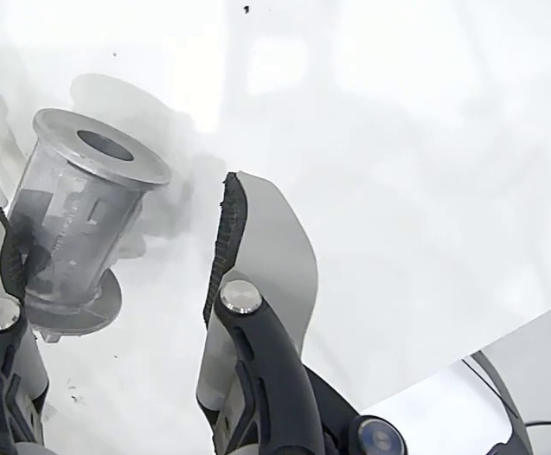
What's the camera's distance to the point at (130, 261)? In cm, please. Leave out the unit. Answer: 16.5
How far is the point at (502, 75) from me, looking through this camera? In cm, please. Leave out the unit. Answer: 13.8
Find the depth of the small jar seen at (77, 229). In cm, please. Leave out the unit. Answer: 10.1
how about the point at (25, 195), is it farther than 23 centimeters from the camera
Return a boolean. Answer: false
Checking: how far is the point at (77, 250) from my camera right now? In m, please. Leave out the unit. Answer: 0.103
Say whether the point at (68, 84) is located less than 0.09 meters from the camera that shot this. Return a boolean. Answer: false
